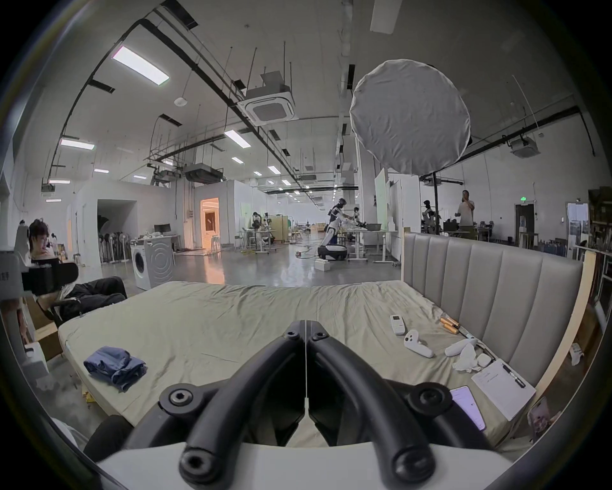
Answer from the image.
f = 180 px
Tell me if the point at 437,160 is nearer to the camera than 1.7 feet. no
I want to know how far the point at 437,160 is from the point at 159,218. approximately 28.5 feet
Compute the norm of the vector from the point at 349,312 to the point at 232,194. approximately 24.7 feet
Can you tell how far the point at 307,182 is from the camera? approximately 25.8 feet
